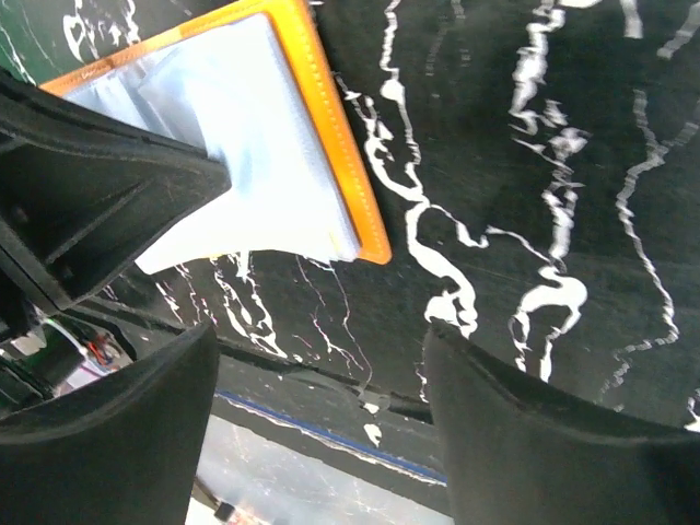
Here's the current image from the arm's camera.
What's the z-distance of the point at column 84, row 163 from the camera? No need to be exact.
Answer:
About 15 cm from the camera.
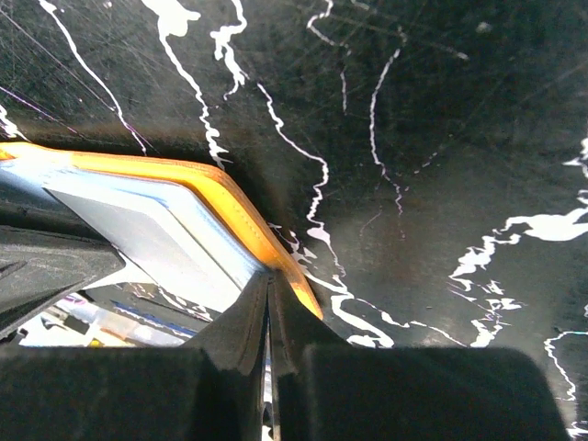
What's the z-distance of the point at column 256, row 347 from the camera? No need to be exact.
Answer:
About 8 cm from the camera.
